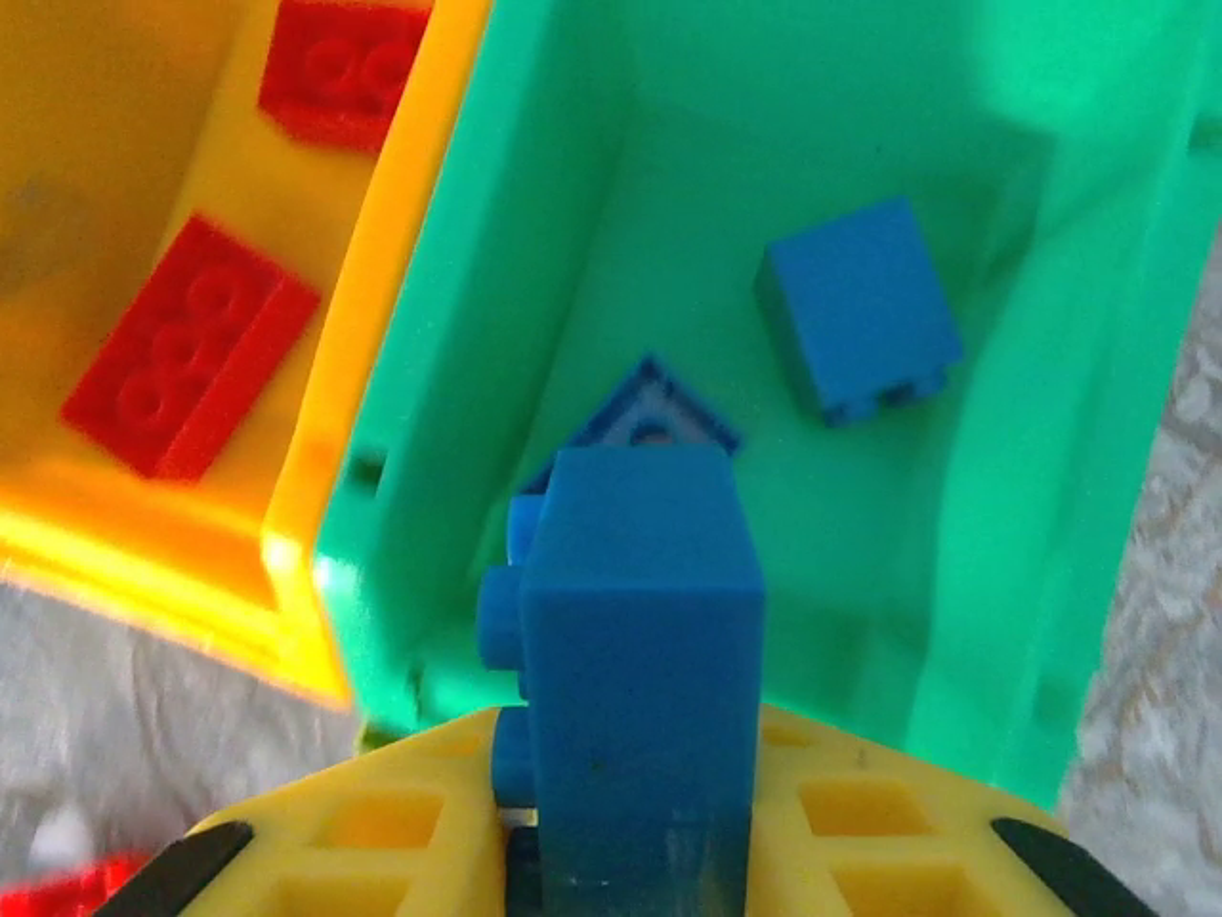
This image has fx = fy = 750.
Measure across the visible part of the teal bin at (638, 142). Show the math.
Real size ~ 12.0 cm
Edges: (393, 319), (1159, 406)
Size in the image = sqrt((1159 - 393)**2 + (406 - 319)**2) = 771 px
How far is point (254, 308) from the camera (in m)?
0.19
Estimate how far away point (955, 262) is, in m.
0.19
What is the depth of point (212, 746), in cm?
20.6
